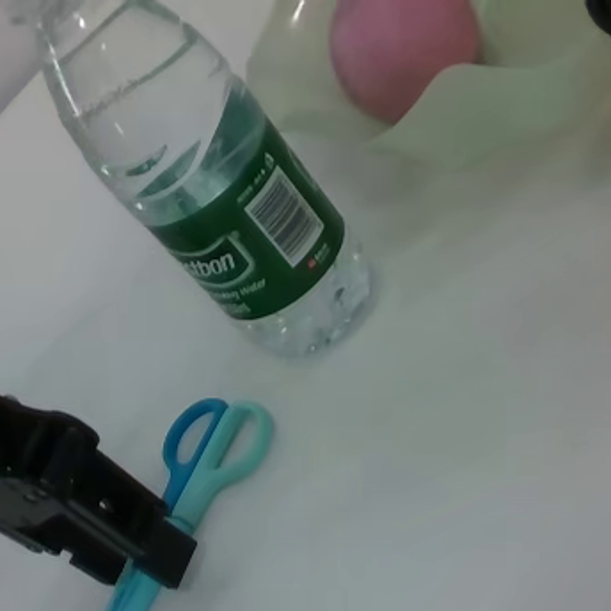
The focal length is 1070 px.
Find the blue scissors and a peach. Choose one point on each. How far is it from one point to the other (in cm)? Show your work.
Blue scissors: pixel (187, 484), depth ≈ 40.8 cm
Peach: pixel (405, 48), depth ≈ 43.5 cm
Gap across the image ≈ 19.4 cm
Depth gap = 43.5 − 40.8 = 2.7 cm
Total distance = √(gap across the image² + depth gap²) = √(19.4² + 2.7²) = 19.6 cm
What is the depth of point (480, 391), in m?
0.360
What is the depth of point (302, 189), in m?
0.384
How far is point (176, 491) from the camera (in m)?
0.410
